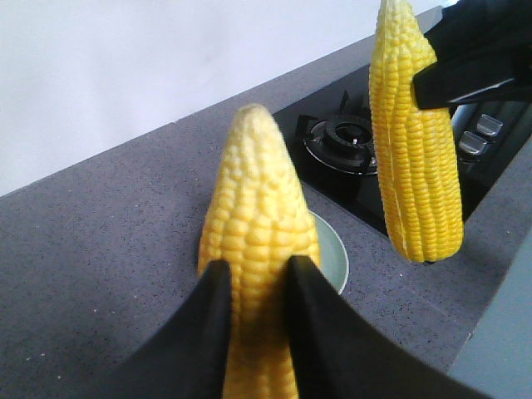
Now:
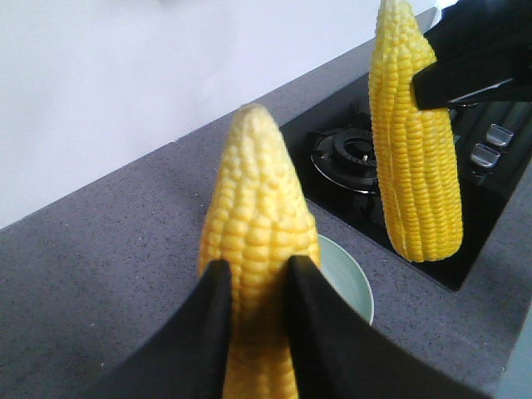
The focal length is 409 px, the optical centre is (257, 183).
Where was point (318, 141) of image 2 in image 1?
[311, 125]
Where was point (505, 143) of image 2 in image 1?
[495, 133]
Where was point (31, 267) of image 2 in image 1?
[35, 226]
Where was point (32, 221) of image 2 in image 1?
[38, 187]
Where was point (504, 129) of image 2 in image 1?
[494, 119]
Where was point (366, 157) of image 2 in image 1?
[355, 141]
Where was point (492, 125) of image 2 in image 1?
[483, 116]
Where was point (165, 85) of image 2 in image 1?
[166, 67]
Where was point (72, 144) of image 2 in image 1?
[78, 118]
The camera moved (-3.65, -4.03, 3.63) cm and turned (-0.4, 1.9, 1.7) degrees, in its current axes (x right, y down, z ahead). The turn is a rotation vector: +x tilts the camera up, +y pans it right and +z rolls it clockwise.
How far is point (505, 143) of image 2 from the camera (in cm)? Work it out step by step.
Match in image 1: (495, 133)
Lens distortion: small
Corrected for the turn = (495, 133) rotated by (0.4, -1.9, -1.7) degrees = (476, 124)
Disparity in x = 476 - 505 = -29 px
Pixels from centre = 476 - 257 = 219 px
Depth = (focal length * move right - pixels from centre * move ahead) / disparity = (409 * (-3.65) - 219 * 3.63) / (-29) = (-1492.85 - 794.97) / (-29) = -2287.82 / (-29) = 78.9 cm
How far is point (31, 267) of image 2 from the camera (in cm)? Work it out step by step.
Match in image 1: (35, 226)
Lens distortion: small
Corrected for the turn = (35, 226) rotated by (0.4, -1.9, -1.7) degrees = (19, 231)
Disparity in y = 231 - 267 = -36 px
Pixels from centre = 231 - 183 = 48 px
Depth = (focal length * move down - pixels from centre * move ahead) / disparity = (409 * (-4.03) - 48 * 3.63) / (-36) = (-1648.27 - 174.24) / (-36) = -1822.51 / (-36) = 50.6 cm
